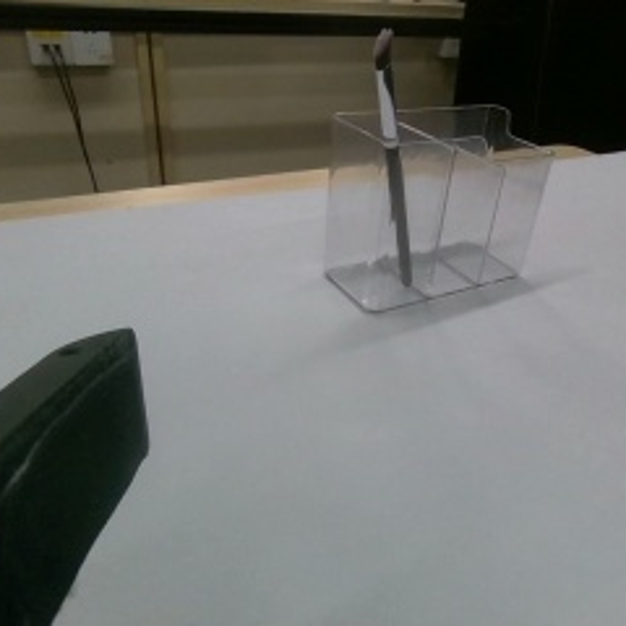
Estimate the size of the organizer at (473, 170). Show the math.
Actual size ≈ 13.2 cm
Opposite edges: (327, 214), (538, 202)
Size in pixels = √((538 − 327)² + (214 − 202)²) = 211 px
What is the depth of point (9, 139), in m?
1.278
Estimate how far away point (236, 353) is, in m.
0.290
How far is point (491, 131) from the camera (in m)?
0.371
